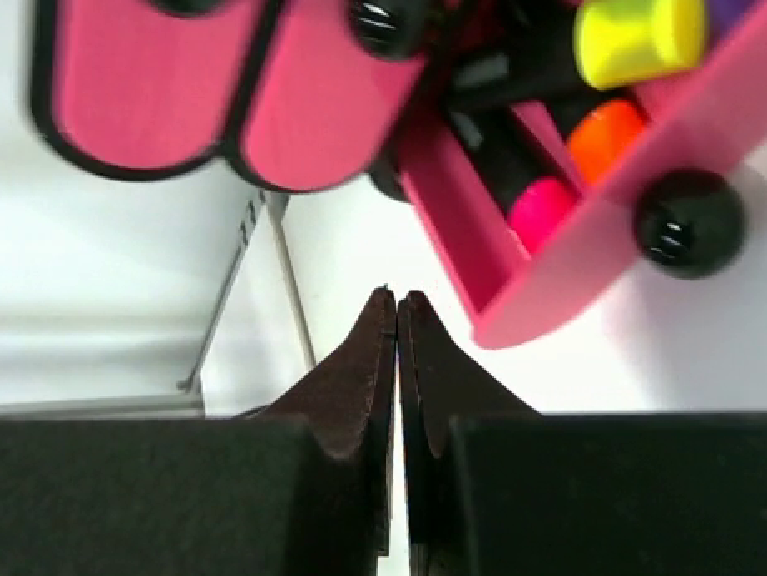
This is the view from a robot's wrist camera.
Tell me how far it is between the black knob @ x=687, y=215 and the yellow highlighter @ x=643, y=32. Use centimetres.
5.1 cm
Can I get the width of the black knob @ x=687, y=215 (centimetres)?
2.8 cm
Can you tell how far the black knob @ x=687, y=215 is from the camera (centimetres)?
17.3 cm
